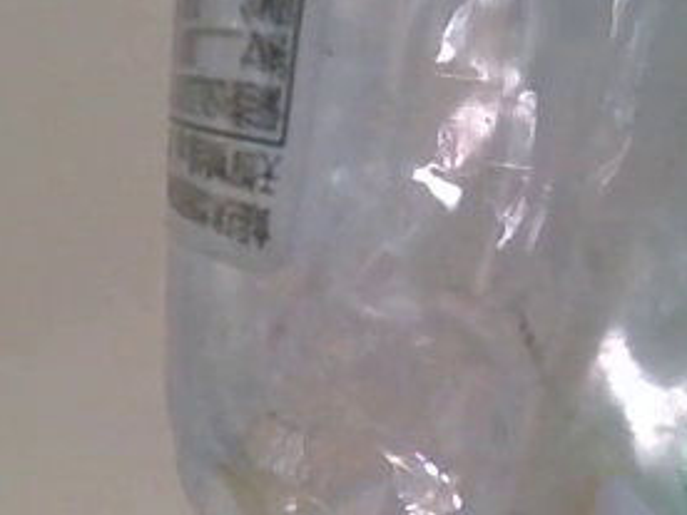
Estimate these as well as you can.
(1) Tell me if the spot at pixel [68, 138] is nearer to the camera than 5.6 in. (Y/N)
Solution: N.
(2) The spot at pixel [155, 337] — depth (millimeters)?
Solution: 282 mm.
